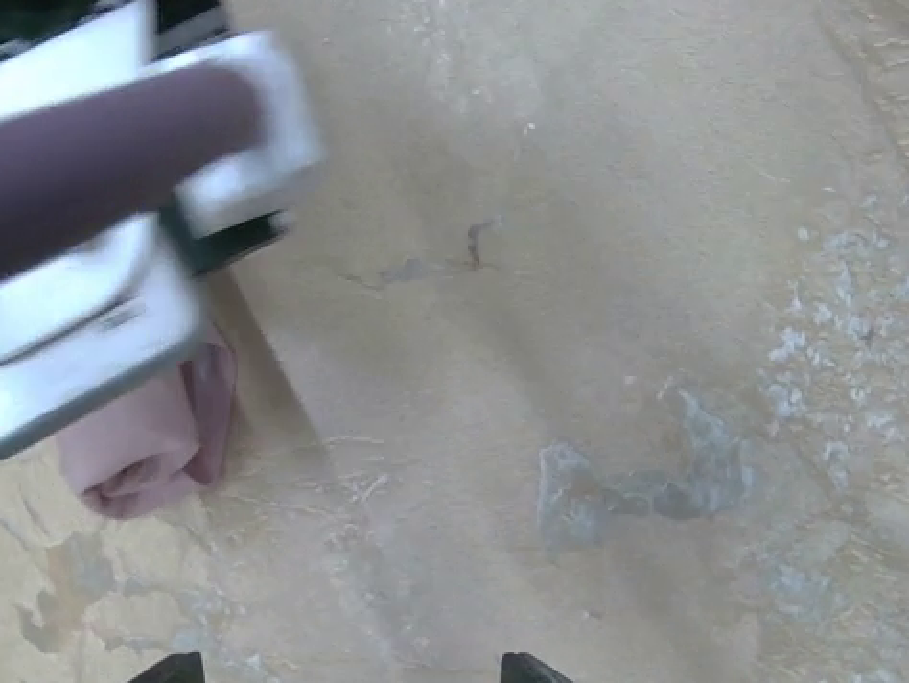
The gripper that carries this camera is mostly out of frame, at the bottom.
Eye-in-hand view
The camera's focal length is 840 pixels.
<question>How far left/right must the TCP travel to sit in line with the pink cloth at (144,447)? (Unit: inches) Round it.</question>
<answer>2 in left</answer>
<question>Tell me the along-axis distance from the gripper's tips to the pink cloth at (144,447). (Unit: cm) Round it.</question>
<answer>9 cm</answer>
